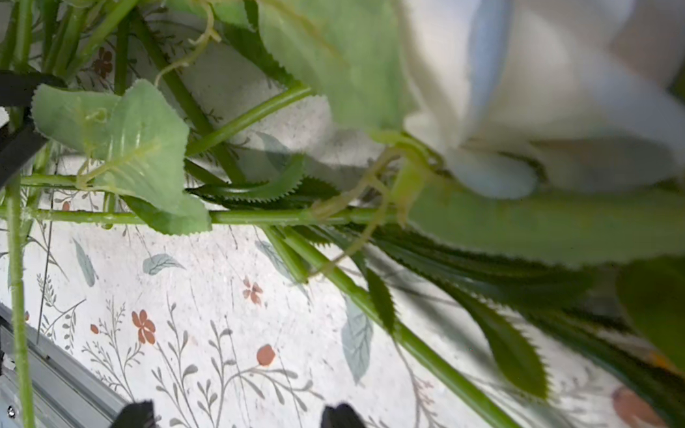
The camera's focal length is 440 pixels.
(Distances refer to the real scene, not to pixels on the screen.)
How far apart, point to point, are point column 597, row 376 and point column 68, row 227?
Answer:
Around 25.4 cm.
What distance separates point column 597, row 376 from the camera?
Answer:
Roughly 14.0 cm from the viewpoint.
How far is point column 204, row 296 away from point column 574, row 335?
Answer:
Roughly 14.1 cm.
